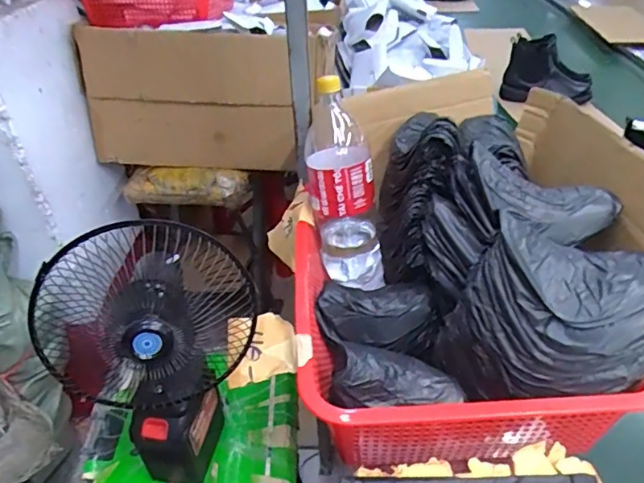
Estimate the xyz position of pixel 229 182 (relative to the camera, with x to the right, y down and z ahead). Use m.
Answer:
(-0.236, -0.152, 1.304)

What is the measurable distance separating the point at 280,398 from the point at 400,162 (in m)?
0.40

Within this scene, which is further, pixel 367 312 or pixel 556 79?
pixel 556 79

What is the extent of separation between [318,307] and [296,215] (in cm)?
18.0

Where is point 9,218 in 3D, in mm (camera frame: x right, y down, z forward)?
(-704, -52, 1146)

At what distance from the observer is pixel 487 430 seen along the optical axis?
20.58 inches

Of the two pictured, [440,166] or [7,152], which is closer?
[440,166]

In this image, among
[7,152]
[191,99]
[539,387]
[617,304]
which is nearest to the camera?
[617,304]

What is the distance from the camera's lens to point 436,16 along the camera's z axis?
1.57 metres

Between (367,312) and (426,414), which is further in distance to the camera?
(367,312)

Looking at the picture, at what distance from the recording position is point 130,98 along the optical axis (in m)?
1.24

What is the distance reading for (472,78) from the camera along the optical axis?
791mm

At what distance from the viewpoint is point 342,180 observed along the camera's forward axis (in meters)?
0.70

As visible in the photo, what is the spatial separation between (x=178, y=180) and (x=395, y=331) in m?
0.87

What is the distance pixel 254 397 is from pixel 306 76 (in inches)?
20.43

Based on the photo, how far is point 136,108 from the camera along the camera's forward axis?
125.2cm

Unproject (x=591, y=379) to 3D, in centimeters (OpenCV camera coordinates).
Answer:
(25.2, 12.9, 47.6)

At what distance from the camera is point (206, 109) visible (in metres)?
1.25

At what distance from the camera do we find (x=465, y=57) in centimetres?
141.8

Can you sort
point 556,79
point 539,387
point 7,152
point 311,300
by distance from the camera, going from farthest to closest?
point 556,79
point 7,152
point 311,300
point 539,387

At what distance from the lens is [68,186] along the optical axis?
128.7 cm

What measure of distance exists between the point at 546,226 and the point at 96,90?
1.05m

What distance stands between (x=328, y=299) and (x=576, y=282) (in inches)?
11.22
